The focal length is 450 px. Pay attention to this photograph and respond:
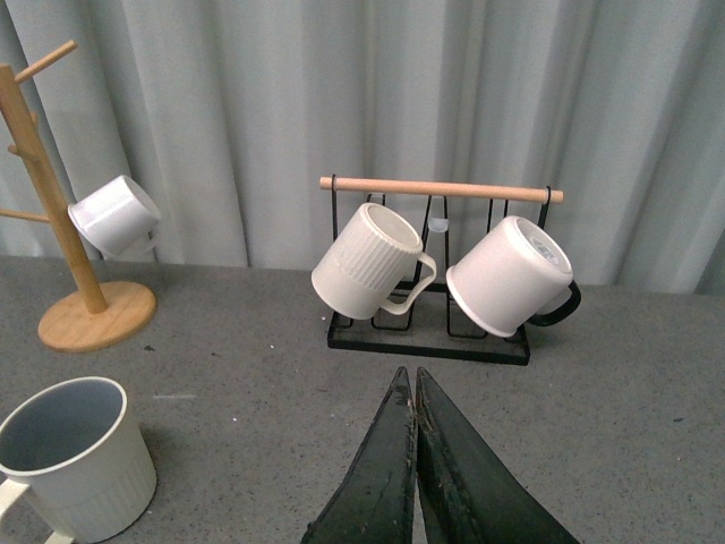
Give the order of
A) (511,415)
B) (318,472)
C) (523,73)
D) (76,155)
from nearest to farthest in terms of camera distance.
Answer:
(318,472), (511,415), (523,73), (76,155)

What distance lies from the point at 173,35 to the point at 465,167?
14.84 inches

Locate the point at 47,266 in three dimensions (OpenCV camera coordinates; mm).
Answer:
(-467, -16, 660)

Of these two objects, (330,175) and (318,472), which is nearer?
(318,472)

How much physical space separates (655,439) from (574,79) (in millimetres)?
401

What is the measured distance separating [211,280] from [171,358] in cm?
15.7

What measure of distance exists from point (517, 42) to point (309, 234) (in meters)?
0.344

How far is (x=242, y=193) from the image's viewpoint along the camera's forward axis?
2.029 ft

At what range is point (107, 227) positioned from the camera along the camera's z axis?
1.555 feet

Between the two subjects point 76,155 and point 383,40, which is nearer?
point 383,40

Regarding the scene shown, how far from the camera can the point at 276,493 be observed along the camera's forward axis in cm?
36.4

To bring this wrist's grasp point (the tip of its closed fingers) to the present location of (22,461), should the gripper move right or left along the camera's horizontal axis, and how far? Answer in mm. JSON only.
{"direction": "left", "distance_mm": 239}

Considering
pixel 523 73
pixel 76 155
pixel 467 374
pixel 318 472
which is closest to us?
pixel 318 472

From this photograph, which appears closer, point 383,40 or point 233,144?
point 383,40

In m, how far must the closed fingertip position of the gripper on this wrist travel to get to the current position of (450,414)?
0.020

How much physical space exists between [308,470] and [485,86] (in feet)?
1.541

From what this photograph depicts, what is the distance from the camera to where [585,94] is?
538 millimetres

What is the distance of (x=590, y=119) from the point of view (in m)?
0.547

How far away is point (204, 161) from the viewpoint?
0.569 m

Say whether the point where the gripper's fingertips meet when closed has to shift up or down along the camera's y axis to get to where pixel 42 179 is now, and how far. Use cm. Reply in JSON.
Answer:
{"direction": "up", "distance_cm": 12.0}

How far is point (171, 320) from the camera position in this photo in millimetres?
555

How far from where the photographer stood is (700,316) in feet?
1.856

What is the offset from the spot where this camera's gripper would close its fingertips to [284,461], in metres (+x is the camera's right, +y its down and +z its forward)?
(-0.076, 0.137, 0.289)

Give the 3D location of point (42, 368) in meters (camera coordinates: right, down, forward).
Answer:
(-0.348, 0.099, 0.484)

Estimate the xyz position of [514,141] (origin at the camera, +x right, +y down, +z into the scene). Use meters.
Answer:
(0.187, -0.168, 0.555)

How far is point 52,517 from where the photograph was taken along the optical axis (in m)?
0.303

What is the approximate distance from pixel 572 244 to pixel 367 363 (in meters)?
0.346
